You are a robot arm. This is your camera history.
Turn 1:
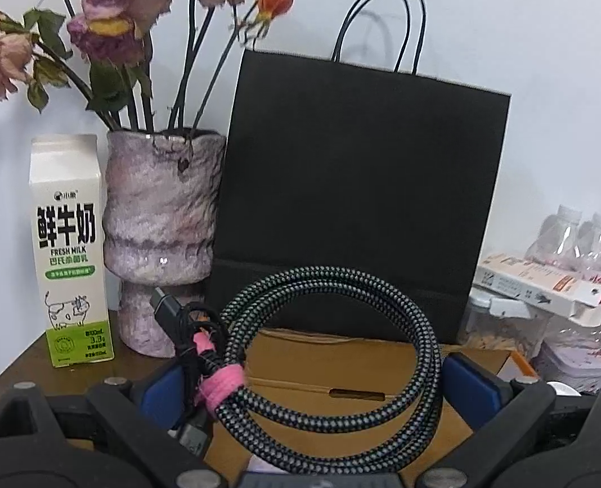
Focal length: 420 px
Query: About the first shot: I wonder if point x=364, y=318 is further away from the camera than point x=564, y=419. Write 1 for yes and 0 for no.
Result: 1
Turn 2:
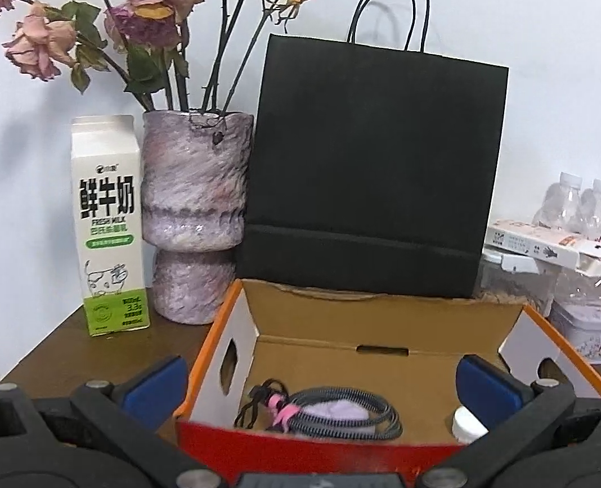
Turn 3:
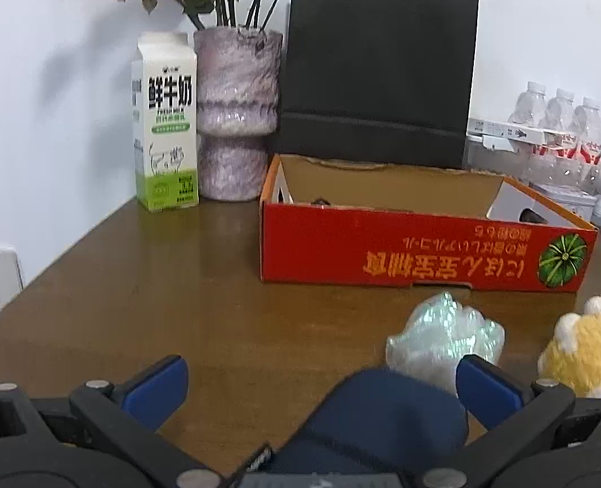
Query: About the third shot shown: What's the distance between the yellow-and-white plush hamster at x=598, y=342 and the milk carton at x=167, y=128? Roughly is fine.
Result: 50 cm
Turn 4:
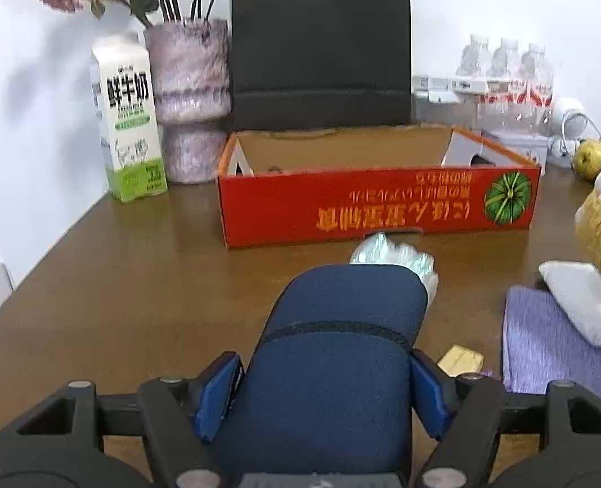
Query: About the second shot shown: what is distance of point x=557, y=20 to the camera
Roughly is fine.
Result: 44 cm
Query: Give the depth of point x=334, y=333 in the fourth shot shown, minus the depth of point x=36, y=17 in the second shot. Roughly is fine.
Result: -14 cm
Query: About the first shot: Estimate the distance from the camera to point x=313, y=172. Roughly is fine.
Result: 37 cm
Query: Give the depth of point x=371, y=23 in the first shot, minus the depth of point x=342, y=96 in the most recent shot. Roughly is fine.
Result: -13 cm
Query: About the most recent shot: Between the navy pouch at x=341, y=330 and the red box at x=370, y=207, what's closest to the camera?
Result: the navy pouch
